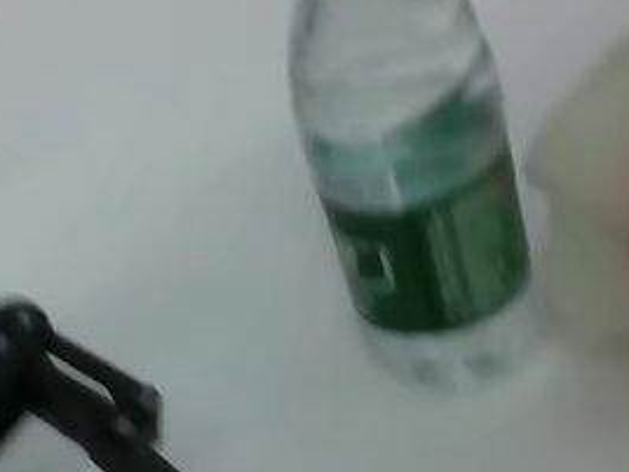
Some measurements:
Work out how far the point at (494, 172) is from the camera's viewpoint. (Unit: metres) Digits only.

0.421

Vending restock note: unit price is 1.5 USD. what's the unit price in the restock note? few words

1.5 USD

Could you work out the distance between the point at (494, 172) and the point at (52, 301), in metres? Digits only.

0.211

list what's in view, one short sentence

A clear bottle with a green label, a black gripper-like part at lower left, and a blurry pale shape on the right, all over a white surface.

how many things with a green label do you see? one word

One

Could you estimate how far the point at (249, 346) is from the camera, in metres? Digits only.

0.507

How far off is the bottle at (409, 153) from whoever took this picture, in metres? Digits only.

0.405

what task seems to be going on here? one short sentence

Probably picking up or handling a bottle, though the blurry frame doesn't make it certain.

